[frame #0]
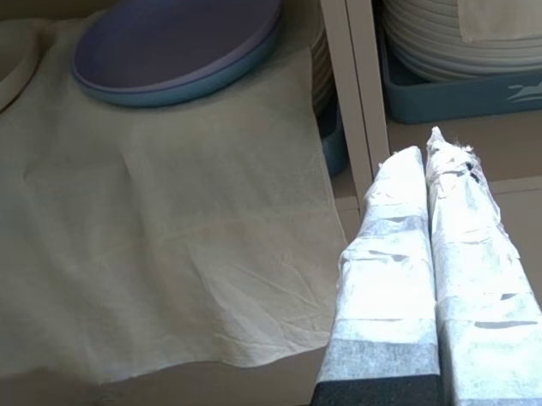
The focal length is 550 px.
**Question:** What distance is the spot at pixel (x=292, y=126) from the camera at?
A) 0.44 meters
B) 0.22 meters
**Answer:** A) 0.44 meters

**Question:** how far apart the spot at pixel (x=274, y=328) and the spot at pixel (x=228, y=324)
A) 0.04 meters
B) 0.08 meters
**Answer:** A) 0.04 meters

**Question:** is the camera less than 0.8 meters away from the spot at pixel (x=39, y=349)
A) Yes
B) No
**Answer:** A) Yes

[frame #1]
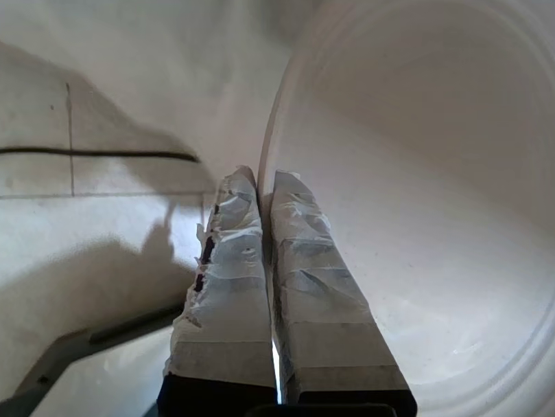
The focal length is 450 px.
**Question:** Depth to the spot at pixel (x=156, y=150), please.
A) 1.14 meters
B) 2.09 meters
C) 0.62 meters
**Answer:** C) 0.62 meters

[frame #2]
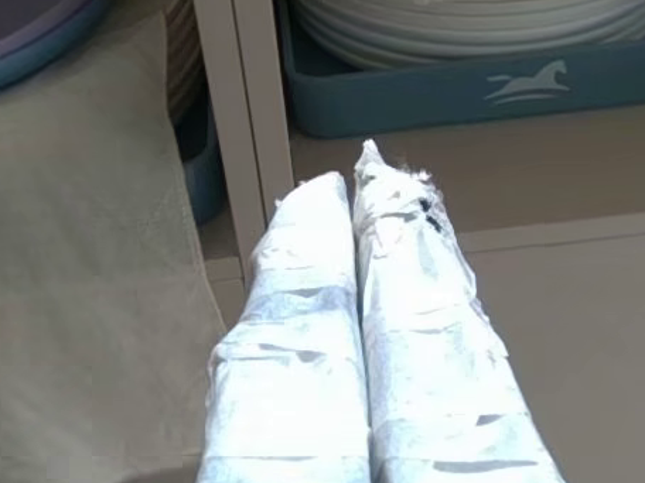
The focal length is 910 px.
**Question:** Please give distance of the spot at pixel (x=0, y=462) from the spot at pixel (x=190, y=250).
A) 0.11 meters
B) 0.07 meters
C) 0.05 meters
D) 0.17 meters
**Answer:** D) 0.17 meters

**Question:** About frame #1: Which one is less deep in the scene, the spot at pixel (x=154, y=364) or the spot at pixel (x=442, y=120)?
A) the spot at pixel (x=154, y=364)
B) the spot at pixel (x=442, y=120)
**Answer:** B) the spot at pixel (x=442, y=120)

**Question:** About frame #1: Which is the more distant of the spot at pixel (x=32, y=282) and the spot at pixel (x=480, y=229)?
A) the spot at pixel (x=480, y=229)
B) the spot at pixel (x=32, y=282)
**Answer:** B) the spot at pixel (x=32, y=282)

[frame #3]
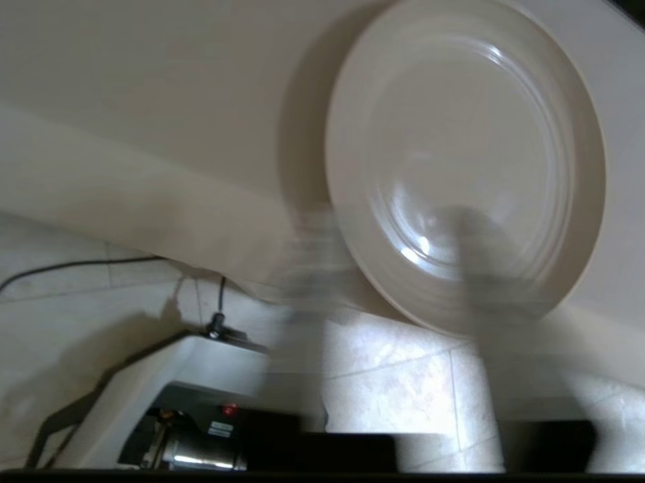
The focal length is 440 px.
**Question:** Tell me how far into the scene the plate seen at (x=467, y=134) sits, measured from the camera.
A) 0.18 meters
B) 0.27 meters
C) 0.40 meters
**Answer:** B) 0.27 meters

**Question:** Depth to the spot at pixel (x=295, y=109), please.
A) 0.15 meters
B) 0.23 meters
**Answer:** B) 0.23 meters

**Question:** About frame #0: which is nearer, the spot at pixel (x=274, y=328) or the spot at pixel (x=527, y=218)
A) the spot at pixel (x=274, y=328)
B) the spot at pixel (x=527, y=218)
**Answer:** B) the spot at pixel (x=527, y=218)

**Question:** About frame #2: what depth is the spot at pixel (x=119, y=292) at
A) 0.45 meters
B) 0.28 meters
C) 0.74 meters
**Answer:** A) 0.45 meters

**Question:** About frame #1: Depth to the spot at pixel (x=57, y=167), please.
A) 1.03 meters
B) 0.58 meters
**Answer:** B) 0.58 meters

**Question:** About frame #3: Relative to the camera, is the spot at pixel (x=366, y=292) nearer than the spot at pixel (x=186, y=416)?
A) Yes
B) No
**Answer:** A) Yes

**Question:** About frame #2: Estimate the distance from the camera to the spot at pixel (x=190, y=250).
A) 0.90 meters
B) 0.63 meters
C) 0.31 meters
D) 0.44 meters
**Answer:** D) 0.44 meters

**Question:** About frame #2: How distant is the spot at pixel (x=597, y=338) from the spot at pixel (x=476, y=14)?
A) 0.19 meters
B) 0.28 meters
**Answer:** A) 0.19 meters

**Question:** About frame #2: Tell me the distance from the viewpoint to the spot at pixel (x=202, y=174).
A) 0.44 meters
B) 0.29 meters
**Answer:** A) 0.44 meters

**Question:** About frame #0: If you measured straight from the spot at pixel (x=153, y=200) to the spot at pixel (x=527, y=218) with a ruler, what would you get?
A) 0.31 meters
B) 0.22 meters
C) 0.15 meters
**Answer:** A) 0.31 meters

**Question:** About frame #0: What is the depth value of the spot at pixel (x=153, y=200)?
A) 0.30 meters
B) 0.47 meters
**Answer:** B) 0.47 meters

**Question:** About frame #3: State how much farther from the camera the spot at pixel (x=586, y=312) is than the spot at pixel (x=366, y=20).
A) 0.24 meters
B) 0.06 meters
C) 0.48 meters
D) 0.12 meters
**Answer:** B) 0.06 meters

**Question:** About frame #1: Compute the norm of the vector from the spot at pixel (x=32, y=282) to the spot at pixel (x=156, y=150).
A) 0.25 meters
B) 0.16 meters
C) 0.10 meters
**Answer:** A) 0.25 meters

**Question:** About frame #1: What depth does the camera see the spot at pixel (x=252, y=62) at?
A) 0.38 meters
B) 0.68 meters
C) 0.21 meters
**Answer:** C) 0.21 meters

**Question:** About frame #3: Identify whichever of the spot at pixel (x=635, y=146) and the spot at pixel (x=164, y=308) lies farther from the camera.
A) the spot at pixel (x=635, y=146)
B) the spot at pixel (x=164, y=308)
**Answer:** B) the spot at pixel (x=164, y=308)

